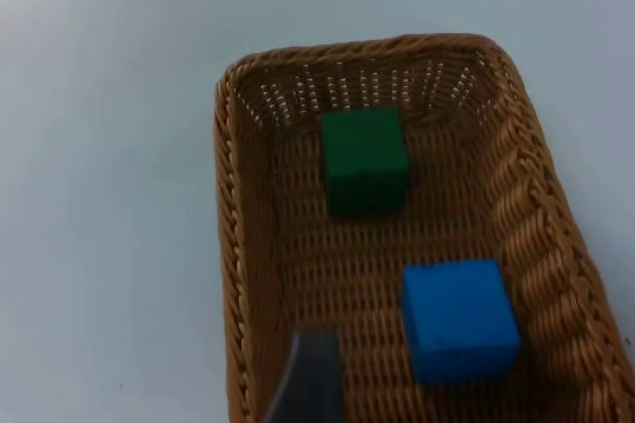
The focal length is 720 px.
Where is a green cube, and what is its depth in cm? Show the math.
Location: (364, 162)
Opposite edges: (360, 108), (371, 215)
Size in pixels = sqrt((371 - 360)**2 + (215 - 108)**2) = 108 px
True size ~ 6.9 cm
Depth = focal length * true size / size in pixels = 720 * 6.9 / 108 = 46.0 cm
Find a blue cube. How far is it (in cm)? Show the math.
Location: (458, 319)
Opposite edges: (455, 260), (467, 381)
Size in pixels = sqrt((467 - 455)**2 + (381 - 260)**2) = 122 px
True size ~ 6.8 cm
Depth = focal length * true size / size in pixels = 720 * 6.8 / 122 = 40.1 cm
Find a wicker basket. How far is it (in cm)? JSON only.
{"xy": [237, 237], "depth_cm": 40.5}
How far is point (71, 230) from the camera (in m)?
0.487
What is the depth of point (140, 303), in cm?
45.4
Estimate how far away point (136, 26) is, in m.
0.590
